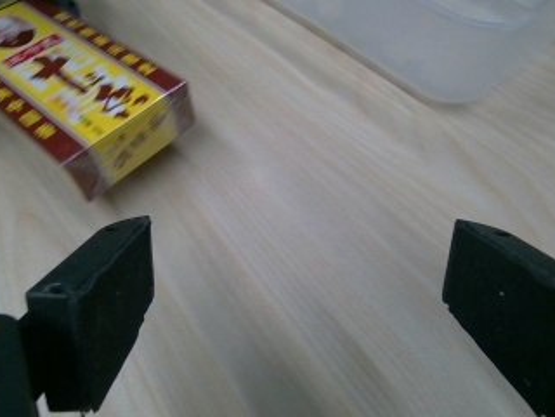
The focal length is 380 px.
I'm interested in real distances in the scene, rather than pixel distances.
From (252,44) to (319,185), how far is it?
113 mm

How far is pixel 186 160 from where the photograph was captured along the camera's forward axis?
18.2 centimetres

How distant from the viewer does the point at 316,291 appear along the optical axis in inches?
5.79

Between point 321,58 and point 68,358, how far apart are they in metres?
0.208

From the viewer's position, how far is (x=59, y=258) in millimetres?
154

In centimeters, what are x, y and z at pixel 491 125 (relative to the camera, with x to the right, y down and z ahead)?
(10.9, -4.2, 19.5)

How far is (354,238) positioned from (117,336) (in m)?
0.108

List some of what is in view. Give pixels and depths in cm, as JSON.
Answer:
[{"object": "box", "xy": [68, 79], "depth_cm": 15.3}]

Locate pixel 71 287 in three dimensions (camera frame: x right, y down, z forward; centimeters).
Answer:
(-3.4, 1.3, 6.1)

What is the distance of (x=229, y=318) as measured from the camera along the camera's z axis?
0.141 m

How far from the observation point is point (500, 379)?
0.131 metres

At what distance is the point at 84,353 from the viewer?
6.2 cm

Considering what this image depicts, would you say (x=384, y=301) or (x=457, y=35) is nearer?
(x=384, y=301)

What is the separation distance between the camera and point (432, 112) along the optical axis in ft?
0.658

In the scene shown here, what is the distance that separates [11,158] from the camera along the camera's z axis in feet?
0.598

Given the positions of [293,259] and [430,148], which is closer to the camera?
[293,259]

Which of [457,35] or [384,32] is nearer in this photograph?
[457,35]

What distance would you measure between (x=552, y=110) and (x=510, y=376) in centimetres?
17.9
